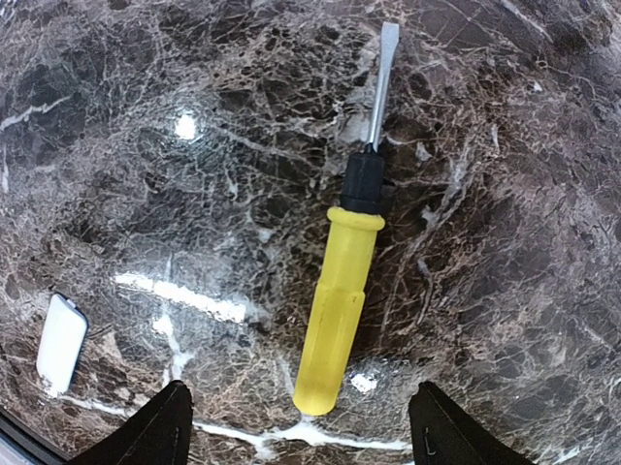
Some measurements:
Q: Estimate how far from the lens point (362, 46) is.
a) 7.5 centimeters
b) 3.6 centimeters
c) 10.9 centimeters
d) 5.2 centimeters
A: c
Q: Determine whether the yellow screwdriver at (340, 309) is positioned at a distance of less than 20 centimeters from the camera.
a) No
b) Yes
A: b
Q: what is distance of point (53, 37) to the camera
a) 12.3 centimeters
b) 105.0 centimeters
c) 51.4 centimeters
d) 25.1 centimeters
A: a
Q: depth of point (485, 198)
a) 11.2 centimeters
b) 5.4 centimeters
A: a
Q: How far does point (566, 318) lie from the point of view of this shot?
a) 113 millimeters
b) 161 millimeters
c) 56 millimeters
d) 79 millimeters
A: a
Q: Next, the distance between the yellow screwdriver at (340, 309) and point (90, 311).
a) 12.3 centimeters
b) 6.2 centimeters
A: a
